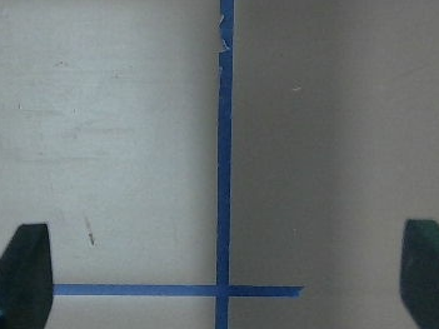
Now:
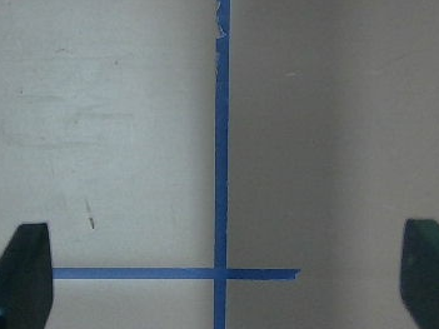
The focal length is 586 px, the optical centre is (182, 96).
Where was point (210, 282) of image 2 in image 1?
[212, 299]
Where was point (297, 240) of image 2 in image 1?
[300, 257]
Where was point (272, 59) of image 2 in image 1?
[276, 73]
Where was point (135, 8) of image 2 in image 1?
[136, 20]
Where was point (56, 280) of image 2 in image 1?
[56, 296]
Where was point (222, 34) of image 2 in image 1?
[225, 48]
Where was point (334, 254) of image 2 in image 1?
[339, 271]
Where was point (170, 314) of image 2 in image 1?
out of view
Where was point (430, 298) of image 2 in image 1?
on the gripper
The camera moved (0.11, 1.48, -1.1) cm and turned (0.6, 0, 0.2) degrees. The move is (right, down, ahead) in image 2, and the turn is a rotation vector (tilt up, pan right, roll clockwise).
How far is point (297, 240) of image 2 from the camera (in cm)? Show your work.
Match in image 1: (300, 257)
Lens distortion: small
With the camera's turn undone = (300, 257) rotated by (-0.6, 0, -0.2) degrees = (301, 263)
Disparity in y = 263 - 240 = 23 px
Pixels from centre = 263 - 96 = 167 px
Depth = (focal length * move down - pixels from centre * move ahead) / disparity = (586 * 1.48 - 167 * (-1.1)) / 23 = (867.28 - (-183.7)) / 23 = 1050.98 / 23 = 45.7 cm
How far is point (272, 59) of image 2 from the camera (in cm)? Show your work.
Match in image 1: (276, 73)
Lens distortion: small
With the camera's turn undone = (276, 73) rotated by (-0.6, 0, -0.2) degrees = (276, 79)
Disparity in y = 79 - 59 = 20 px
Pixels from centre = 79 - 96 = -17 px
Depth = (focal length * move down - pixels from centre * move ahead) / disparity = (586 * 1.48 - (-17) * (-1.1)) / 20 = (867.28 - 18.7) / 20 = 848.58 / 20 = 42.4 cm
